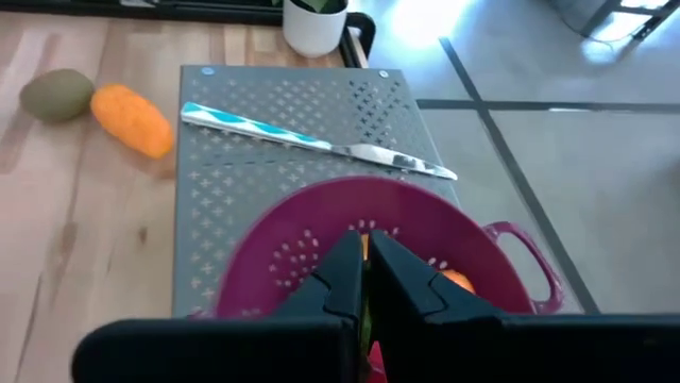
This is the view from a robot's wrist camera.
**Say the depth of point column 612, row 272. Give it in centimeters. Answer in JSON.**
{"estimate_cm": 149.1}

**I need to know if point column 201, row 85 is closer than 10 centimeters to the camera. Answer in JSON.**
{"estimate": false}

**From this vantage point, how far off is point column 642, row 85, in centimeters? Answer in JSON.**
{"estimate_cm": 239.1}

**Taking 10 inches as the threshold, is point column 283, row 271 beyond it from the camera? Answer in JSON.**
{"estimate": false}

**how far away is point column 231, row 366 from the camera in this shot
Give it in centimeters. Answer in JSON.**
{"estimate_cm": 3.4}

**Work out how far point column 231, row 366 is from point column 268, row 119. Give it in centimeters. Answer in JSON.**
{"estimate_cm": 27.2}

